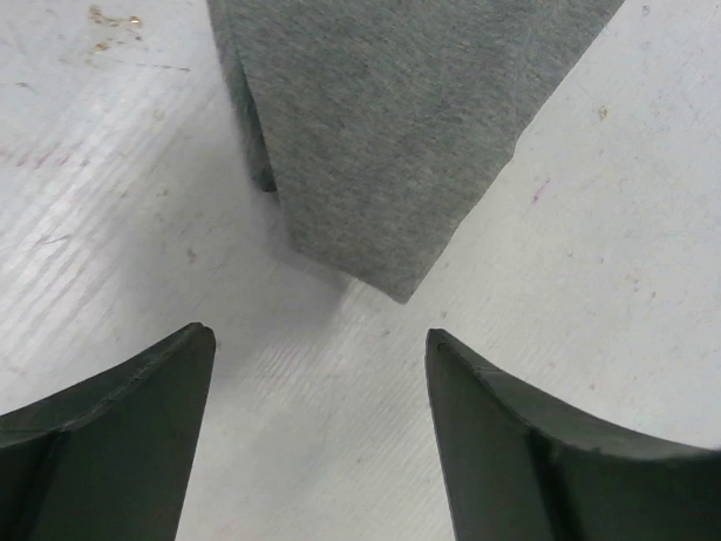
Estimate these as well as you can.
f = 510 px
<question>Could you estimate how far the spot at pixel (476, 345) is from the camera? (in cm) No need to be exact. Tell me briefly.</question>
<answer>It's roughly 22 centimetres from the lens.</answer>
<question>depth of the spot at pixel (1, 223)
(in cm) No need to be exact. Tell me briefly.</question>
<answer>15 centimetres from the camera.</answer>
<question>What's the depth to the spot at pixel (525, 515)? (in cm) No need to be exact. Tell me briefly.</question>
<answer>The depth is 7 centimetres.</answer>
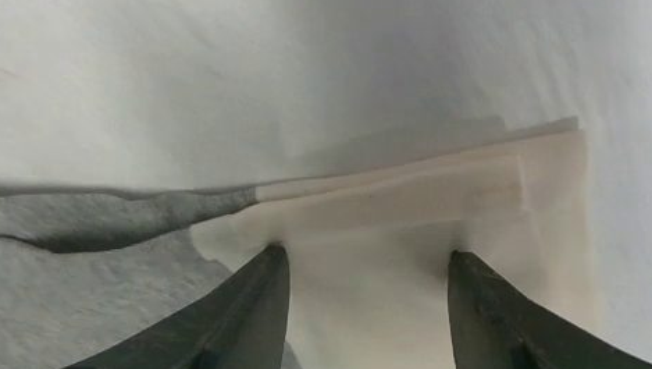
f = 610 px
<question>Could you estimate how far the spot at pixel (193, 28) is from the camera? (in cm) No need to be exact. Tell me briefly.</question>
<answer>It's roughly 12 centimetres from the lens.</answer>
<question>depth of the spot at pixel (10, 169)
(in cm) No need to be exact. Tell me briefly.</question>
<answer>14 centimetres from the camera.</answer>
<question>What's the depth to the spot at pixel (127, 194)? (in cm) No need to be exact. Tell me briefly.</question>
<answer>The depth is 15 centimetres.</answer>
